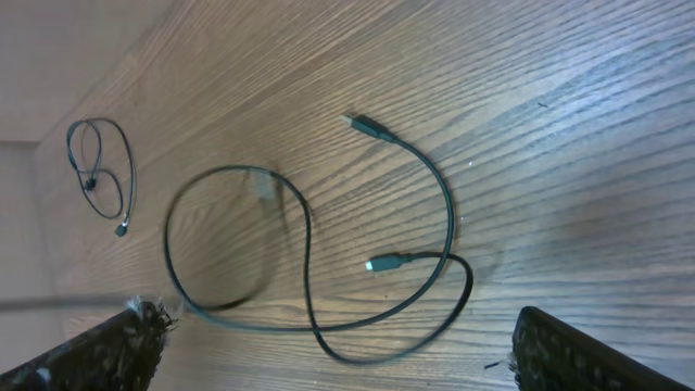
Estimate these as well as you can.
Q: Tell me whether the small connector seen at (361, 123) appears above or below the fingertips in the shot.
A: above
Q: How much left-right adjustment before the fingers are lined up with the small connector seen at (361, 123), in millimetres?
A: right: 12 mm
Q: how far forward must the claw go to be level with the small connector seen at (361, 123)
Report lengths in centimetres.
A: 22.0 cm
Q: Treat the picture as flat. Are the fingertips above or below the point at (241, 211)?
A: below
